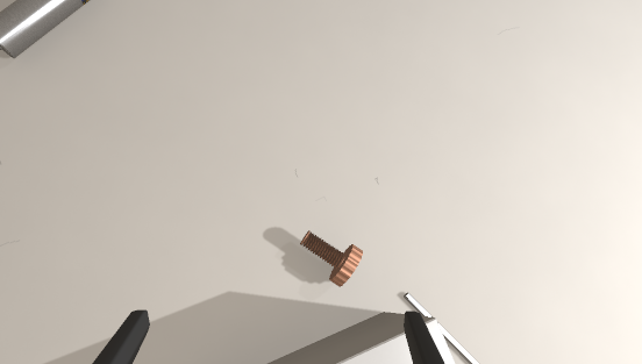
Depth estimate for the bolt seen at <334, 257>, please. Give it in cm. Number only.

22.9

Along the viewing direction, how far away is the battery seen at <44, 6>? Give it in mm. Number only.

228

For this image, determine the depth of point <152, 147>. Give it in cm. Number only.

23.9

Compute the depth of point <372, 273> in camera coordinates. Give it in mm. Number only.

247

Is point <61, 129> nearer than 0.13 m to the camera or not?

No.

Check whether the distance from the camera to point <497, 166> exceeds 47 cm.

No.

